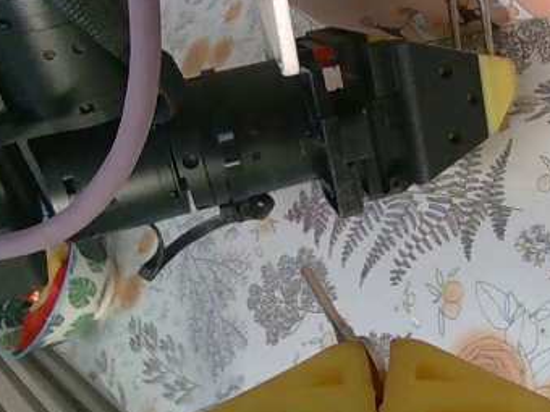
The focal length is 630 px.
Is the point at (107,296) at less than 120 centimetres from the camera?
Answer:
Yes
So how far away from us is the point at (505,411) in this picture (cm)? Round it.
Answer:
7 centimetres
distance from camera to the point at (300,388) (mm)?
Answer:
80 millimetres
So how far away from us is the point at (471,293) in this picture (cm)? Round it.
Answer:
29 centimetres
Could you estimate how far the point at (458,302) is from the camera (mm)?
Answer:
289 millimetres
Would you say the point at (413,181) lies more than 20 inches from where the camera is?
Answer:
No
